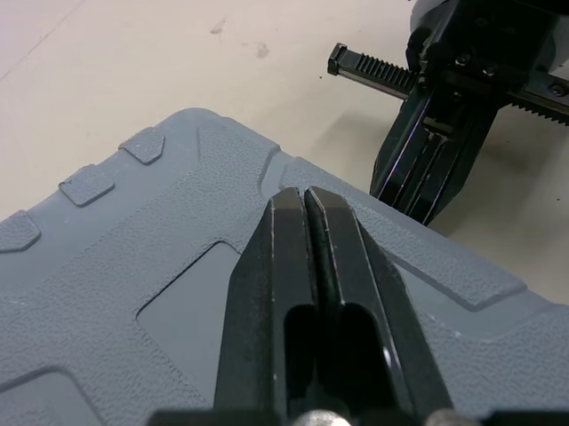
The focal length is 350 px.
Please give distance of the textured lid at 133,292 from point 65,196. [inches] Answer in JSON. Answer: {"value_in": 1.9}
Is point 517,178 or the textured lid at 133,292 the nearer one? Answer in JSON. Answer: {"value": "textured lid at 133,292"}
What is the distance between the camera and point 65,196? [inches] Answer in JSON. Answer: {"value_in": 4.6}
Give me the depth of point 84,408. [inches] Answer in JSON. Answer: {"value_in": 3.1}
